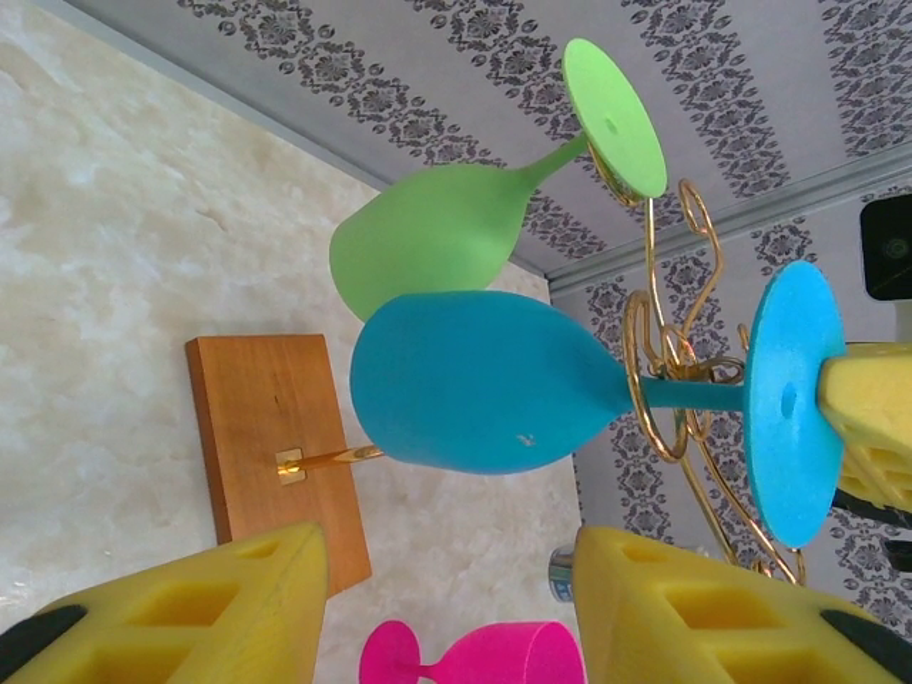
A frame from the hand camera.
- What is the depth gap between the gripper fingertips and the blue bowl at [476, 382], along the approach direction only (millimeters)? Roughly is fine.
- 109 mm.
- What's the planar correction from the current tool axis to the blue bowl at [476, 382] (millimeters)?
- Right by 9 mm, down by 30 mm.
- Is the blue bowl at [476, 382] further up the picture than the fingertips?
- Yes.
